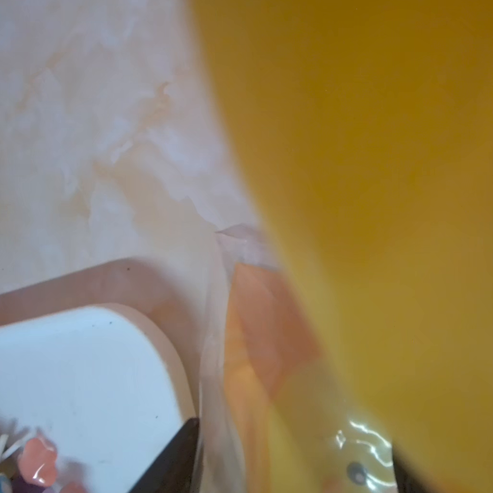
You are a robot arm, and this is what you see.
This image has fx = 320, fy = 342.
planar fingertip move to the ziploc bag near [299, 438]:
right by 0.1 centimetres, down by 1.1 centimetres
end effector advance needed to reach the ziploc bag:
0.8 centimetres
